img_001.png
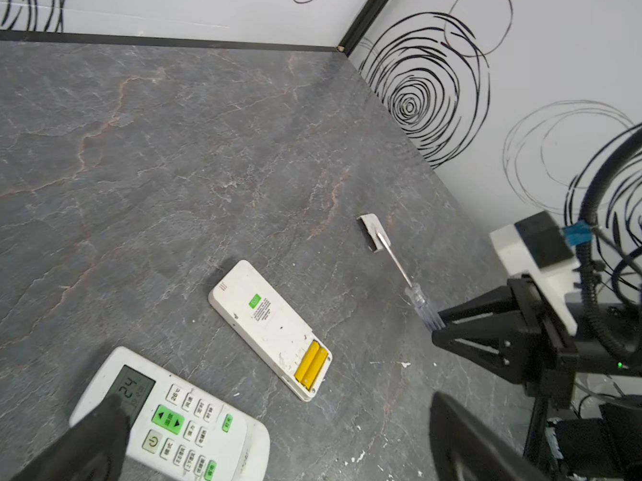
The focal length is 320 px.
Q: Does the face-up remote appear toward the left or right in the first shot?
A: Left.
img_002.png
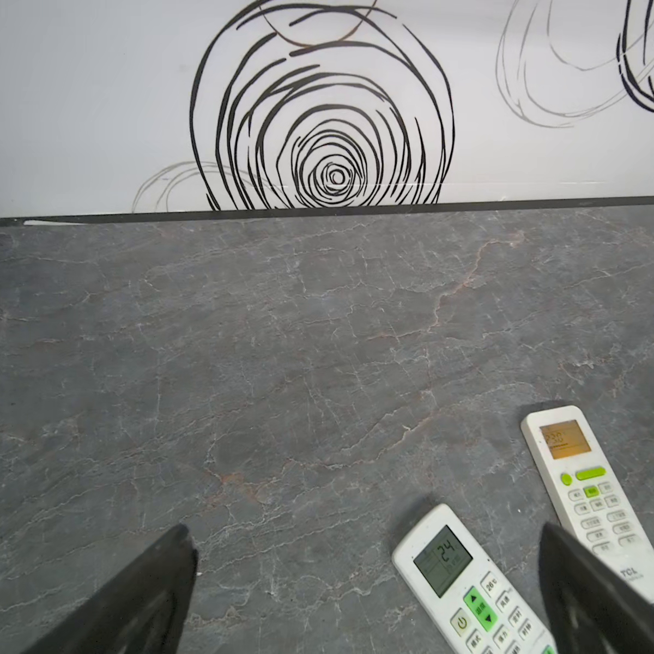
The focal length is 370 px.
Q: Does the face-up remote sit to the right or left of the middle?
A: Right.
